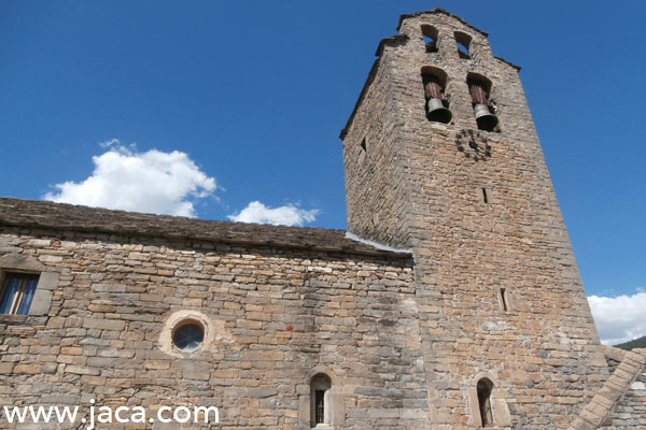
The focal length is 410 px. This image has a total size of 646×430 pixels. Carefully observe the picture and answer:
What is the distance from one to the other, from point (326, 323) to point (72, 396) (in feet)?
12.5

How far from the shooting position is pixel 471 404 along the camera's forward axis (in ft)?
21.7

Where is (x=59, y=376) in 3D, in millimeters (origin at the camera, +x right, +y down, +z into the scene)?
(-3700, 2278, 5730)

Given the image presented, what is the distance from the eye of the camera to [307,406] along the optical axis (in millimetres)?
6230

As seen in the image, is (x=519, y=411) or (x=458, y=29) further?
(x=458, y=29)

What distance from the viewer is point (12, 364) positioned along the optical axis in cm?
568

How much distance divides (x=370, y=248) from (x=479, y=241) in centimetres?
233

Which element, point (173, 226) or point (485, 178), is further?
point (485, 178)

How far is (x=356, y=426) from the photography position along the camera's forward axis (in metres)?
6.20

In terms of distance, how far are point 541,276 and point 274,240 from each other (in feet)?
17.8

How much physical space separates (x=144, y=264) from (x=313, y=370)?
3.28m

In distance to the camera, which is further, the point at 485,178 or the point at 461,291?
the point at 485,178

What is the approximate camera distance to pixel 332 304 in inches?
278

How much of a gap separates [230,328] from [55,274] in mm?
2877

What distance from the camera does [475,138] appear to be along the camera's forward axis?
9922 mm

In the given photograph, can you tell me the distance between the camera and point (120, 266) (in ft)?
22.0

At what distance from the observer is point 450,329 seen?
23.5 feet

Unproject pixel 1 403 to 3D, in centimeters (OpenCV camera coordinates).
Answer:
(-430, 253, 545)

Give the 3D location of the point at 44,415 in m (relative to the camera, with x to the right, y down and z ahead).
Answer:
(-3.75, 2.70, 5.49)

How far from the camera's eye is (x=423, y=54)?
11148 mm

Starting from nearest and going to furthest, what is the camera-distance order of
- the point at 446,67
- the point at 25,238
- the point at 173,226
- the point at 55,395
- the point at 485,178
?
the point at 55,395 → the point at 25,238 → the point at 173,226 → the point at 485,178 → the point at 446,67

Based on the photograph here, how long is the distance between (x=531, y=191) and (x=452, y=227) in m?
2.54

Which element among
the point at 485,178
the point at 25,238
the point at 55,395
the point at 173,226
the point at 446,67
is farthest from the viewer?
the point at 446,67
